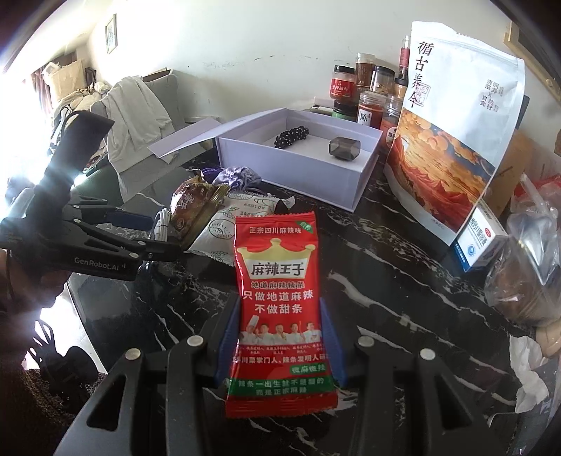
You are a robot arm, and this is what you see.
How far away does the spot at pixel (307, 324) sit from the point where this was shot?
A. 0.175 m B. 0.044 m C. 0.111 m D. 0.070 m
C
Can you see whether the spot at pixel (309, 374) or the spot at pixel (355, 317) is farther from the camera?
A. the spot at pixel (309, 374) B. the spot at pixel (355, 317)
B
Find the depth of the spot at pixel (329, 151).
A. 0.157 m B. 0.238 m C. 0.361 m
C
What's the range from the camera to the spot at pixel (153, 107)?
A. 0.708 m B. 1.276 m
A
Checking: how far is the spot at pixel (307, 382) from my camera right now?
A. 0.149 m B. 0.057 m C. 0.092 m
C
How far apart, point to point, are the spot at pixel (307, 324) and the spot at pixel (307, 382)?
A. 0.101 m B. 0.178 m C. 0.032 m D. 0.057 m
C
